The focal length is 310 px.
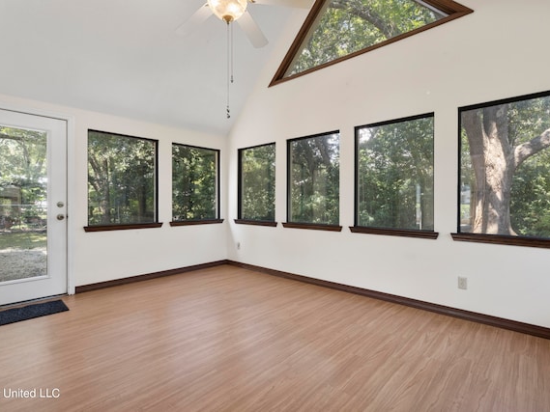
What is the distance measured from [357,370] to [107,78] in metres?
3.93

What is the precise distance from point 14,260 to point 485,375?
443 centimetres

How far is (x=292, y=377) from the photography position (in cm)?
198

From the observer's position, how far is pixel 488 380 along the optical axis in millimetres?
1919

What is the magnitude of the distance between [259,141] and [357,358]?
3494mm

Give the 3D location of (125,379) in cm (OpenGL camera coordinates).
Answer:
(-94, -109, -198)

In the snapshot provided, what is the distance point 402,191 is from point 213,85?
2957 mm

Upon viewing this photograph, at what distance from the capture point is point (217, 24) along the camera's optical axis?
12.1ft

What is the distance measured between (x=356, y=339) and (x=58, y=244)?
3455mm

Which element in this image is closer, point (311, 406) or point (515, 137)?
point (311, 406)

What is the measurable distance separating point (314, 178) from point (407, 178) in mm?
1273

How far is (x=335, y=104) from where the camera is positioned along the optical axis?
12.8 feet

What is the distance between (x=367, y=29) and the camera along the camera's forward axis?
144 inches

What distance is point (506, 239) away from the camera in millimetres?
2660

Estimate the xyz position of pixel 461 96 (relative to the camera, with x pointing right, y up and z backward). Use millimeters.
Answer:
(1775, 1047, -2904)

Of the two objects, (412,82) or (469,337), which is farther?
(412,82)

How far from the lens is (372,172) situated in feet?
11.9

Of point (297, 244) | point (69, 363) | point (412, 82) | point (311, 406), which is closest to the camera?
point (311, 406)

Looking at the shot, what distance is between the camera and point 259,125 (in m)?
4.85

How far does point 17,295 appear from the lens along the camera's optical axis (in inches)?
136

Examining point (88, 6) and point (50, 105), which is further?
point (50, 105)

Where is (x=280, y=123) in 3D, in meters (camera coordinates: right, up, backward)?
(0.09, 1.20, -4.54)

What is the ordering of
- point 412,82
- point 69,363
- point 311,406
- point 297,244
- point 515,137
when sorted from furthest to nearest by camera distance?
1. point 297,244
2. point 412,82
3. point 515,137
4. point 69,363
5. point 311,406
